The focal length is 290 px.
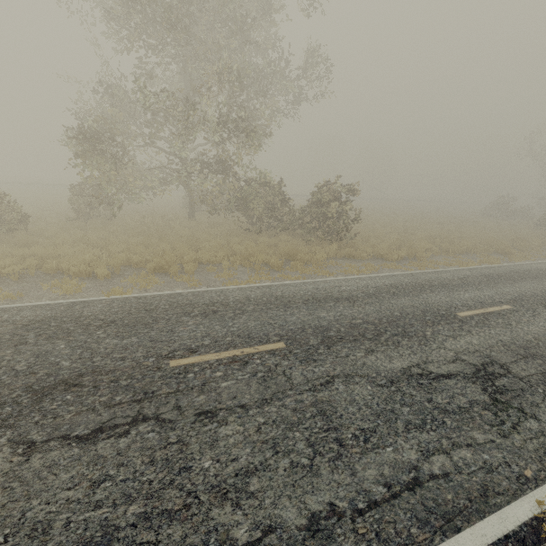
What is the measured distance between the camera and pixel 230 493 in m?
3.17

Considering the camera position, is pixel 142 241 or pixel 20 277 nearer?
pixel 20 277

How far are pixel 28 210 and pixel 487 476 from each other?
2584 cm

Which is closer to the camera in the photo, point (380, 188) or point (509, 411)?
point (509, 411)

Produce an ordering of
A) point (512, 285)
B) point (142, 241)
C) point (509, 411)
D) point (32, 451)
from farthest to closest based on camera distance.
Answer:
1. point (142, 241)
2. point (512, 285)
3. point (509, 411)
4. point (32, 451)

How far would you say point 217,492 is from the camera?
3162 millimetres

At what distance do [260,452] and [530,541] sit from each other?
2976 mm

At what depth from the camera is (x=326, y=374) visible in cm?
512

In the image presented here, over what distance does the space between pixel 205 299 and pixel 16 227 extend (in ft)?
42.3

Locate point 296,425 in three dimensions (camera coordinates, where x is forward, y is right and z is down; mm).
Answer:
(4050, 325, 2142)

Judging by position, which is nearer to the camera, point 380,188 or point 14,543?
point 14,543

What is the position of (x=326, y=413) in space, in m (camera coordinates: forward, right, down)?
(4.31, 0.80, 2.09)

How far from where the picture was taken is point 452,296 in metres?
9.19

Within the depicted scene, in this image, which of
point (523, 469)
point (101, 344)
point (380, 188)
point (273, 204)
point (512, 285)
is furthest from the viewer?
point (380, 188)

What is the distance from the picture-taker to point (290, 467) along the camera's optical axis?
11.5 feet

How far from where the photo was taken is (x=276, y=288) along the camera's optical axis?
9090 mm

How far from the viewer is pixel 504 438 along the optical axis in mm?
4164

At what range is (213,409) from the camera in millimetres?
4192

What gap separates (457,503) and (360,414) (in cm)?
139

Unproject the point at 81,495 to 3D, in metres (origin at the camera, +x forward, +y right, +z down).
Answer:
(3.02, -2.02, 2.34)
